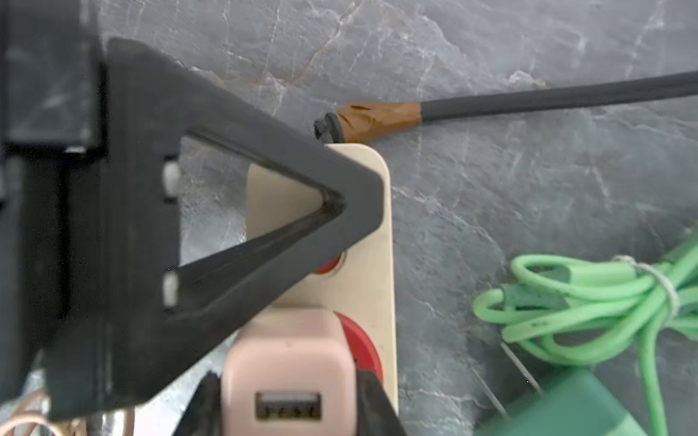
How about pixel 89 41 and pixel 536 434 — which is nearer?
pixel 89 41

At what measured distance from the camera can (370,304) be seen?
0.129 meters

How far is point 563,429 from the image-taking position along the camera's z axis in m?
0.131

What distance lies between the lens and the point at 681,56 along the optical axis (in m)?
0.161

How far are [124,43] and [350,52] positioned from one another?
107 mm

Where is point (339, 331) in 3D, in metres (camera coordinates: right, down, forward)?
(-0.003, 0.022, 0.093)

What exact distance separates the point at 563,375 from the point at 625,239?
0.051 meters

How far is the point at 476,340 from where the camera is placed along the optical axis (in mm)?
158

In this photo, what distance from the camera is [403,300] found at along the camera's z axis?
0.158m

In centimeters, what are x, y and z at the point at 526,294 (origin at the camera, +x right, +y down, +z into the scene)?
(5.2, 2.0, 13.7)

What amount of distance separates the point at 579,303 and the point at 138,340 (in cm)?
12.3

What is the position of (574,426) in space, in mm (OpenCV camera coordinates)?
(60, 52, 131)

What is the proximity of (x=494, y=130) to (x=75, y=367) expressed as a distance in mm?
147

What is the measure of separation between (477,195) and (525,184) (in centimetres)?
1.7

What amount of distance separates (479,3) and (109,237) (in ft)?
0.509

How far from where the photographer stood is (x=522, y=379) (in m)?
0.158

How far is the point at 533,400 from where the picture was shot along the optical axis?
0.142 metres

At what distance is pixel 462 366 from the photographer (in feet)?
0.517

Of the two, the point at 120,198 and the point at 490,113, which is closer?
the point at 120,198

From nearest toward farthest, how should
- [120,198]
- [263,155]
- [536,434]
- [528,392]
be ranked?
1. [120,198]
2. [263,155]
3. [536,434]
4. [528,392]

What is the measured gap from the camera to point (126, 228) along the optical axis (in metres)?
0.071

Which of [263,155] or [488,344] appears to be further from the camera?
[488,344]

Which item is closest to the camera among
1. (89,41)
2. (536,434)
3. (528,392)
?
(89,41)
